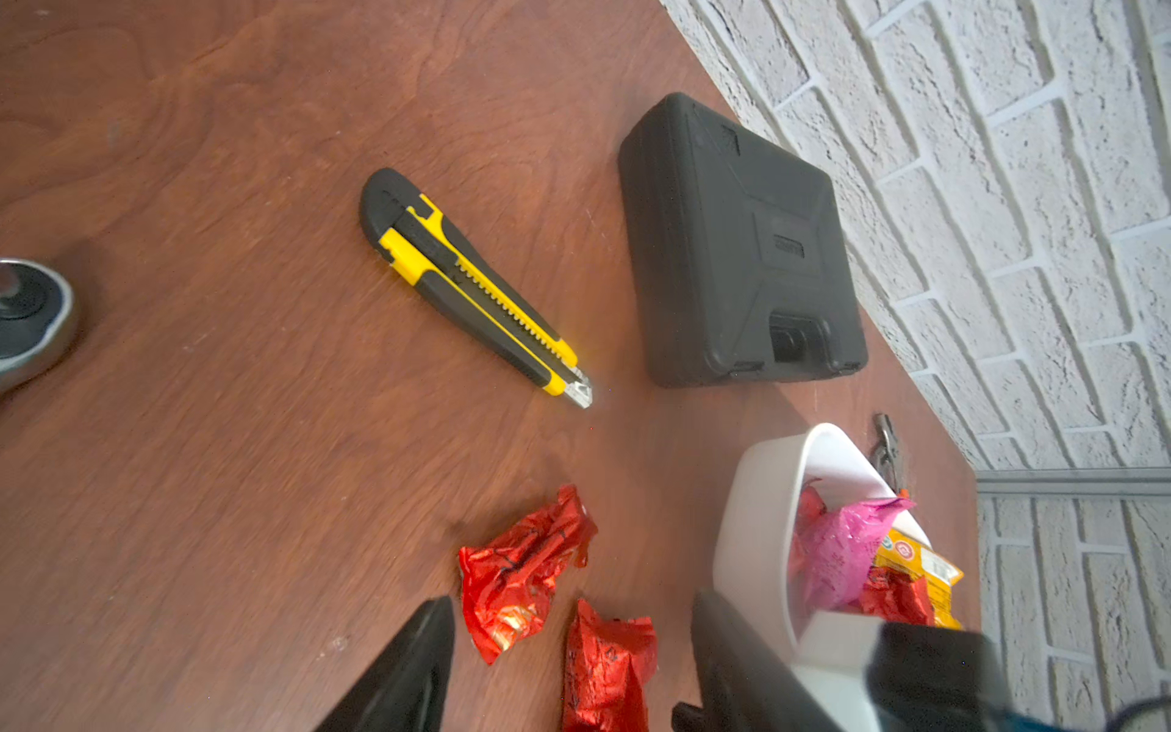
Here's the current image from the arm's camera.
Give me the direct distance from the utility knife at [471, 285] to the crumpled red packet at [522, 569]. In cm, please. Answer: ~14.2 cm
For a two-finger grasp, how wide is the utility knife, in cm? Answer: ~3.7 cm
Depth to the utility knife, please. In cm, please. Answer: ~22.5 cm
